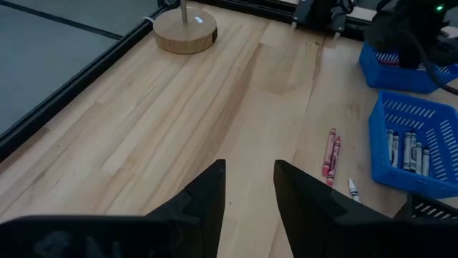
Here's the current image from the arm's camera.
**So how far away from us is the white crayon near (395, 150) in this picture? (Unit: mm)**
Approx. 361 mm.

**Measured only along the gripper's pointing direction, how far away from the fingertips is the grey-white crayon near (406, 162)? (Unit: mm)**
Approx. 215 mm.

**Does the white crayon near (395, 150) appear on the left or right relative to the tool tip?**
Right.

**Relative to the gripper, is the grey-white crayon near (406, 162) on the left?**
No.

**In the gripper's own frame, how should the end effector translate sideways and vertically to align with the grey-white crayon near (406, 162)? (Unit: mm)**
255 mm to the right, then 107 mm down.

